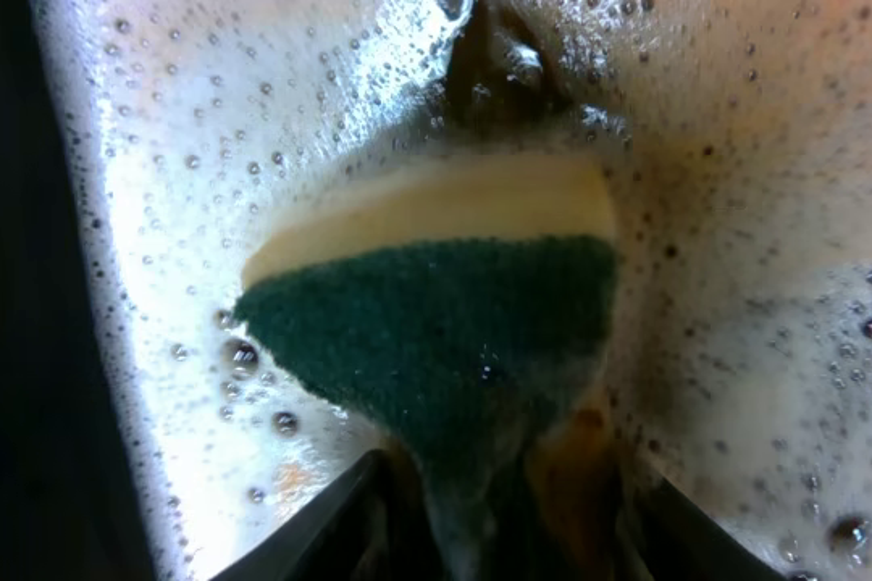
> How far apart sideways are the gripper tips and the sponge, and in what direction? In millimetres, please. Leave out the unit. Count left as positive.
+9
